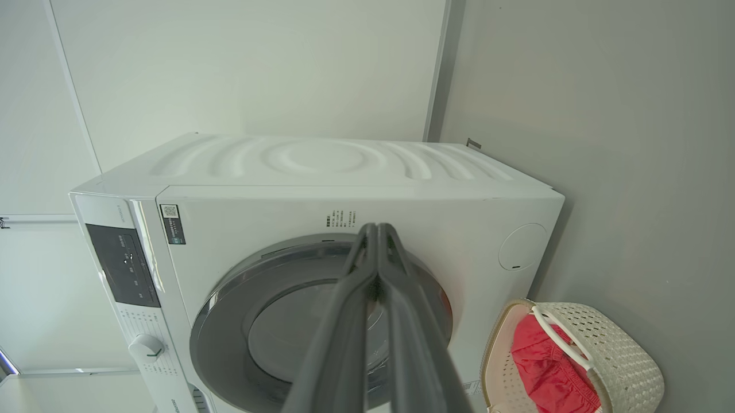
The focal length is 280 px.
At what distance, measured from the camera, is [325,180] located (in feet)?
1.618

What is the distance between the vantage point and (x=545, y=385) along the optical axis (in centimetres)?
44.3

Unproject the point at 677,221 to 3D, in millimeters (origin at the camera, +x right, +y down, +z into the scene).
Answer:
(434, -7, 370)

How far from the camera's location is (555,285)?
1.825 feet

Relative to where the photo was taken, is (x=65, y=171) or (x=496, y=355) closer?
(x=496, y=355)

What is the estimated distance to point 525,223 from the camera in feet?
1.580

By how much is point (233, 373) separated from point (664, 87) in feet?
2.778

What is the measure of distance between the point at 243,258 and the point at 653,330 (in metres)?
0.642

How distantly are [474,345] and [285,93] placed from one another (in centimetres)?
92.4

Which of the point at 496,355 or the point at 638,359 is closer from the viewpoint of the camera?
the point at 638,359

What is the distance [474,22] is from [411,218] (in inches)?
30.96

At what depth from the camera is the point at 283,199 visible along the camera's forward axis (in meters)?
0.426

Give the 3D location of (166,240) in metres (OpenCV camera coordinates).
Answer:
(-0.315, 0.021, 0.435)

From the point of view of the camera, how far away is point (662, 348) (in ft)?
1.232

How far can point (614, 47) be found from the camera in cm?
45.4

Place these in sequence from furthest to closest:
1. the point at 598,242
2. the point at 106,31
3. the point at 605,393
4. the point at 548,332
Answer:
the point at 106,31
the point at 598,242
the point at 548,332
the point at 605,393

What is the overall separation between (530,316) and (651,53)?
0.455 meters

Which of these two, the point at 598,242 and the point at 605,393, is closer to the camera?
the point at 605,393

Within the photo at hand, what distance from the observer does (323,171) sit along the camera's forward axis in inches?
20.77

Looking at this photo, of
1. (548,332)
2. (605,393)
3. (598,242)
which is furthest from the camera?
(598,242)

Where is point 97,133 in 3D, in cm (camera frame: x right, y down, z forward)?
(-92.7, -31.9, 92.8)

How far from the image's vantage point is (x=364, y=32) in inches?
34.18

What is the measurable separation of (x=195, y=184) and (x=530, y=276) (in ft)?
2.027
